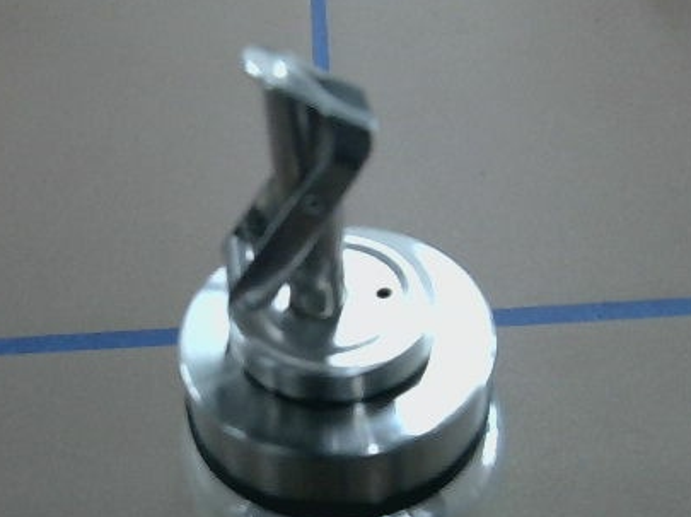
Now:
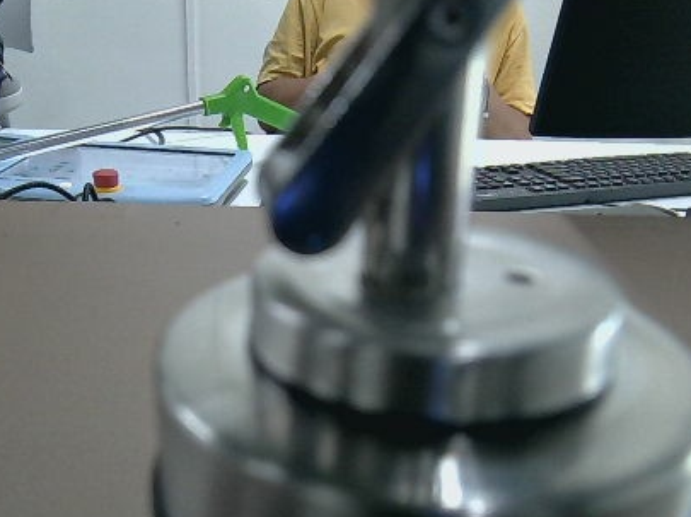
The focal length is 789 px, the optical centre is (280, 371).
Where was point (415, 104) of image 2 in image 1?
moved
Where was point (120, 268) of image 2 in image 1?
[134, 35]
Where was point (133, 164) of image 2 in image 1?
out of view
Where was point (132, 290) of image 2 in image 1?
[149, 62]
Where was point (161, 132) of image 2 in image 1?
out of view
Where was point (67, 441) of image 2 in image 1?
[114, 235]
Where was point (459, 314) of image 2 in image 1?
moved
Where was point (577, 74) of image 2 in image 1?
out of view
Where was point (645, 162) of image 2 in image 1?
out of view
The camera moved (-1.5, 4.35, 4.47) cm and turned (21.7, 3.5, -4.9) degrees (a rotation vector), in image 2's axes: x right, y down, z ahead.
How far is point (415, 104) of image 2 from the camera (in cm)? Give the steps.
Same point in image 1: it moved, so can't triangulate
Estimated depth: about 16.1 cm
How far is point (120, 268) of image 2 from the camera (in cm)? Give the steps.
Same point in image 1: (134, 35)
Lens distortion: small
Without the rotation = (134, 35) rotated by (-21.7, -3.5, 4.9) degrees = (112, 338)
Shift in y = 338 - 268 = 70 px
Pixels from centre = 338 - 371 = -33 px
Depth = (focal length * move down - pixels from centre * move ahead) / shift = (789 * 4.35 - (-33) * 4.47) / 70 = (3432.15 - (-147.51)) / 70 = 3579.66 / 70 = 51.1 cm
